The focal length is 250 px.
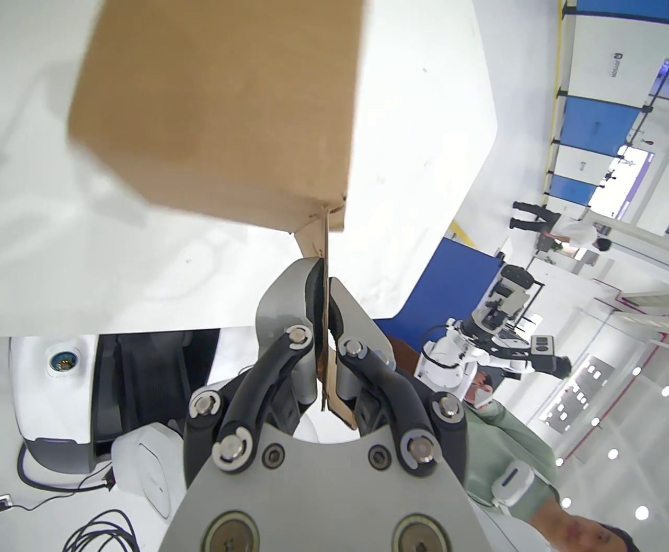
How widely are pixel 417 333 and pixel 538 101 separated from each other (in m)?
3.433

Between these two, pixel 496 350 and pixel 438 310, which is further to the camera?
pixel 438 310

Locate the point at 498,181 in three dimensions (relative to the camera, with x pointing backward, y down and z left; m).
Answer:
(-2.991, -1.232, -2.149)

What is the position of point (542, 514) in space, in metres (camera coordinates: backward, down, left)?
(-0.703, 0.747, -0.701)

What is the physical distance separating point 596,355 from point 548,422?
5.751ft

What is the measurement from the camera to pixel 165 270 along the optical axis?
0.249m

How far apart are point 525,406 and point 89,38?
713.6 centimetres

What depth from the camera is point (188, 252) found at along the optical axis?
256mm

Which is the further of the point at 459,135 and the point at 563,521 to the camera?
the point at 563,521

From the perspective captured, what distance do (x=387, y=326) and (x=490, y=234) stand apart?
3579mm

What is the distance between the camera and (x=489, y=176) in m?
2.706

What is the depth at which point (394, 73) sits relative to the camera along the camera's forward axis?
1.055ft

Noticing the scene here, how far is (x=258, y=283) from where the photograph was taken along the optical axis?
343 millimetres

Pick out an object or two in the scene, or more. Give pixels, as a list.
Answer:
- carton [219,103]

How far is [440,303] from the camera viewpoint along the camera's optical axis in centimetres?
117.8

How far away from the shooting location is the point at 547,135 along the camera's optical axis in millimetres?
3514

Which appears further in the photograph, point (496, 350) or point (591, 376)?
point (591, 376)

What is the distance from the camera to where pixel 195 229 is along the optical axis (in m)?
0.250
